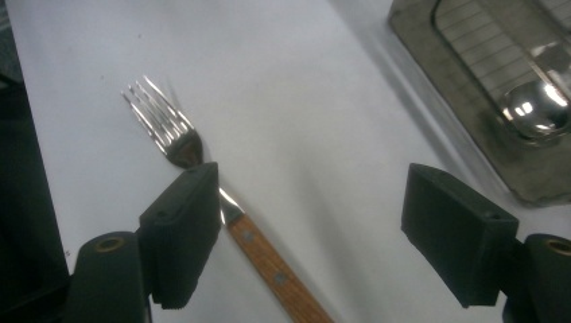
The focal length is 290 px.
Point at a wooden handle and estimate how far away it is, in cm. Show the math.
Pixel: (300, 304)
Endpoints: (267, 283), (288, 266)
Apparent size = √((288 − 267)² + (283 − 266)²) = 27 px
Physical size ≈ 1.4 cm
Depth = focal length × physical size / apparent size = 290 × 1.4 / 27 = 15.0 cm
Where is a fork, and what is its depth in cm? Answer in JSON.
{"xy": [173, 133], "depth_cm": 18.4}
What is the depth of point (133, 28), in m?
0.21
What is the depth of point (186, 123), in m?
0.19
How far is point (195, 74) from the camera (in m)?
0.20
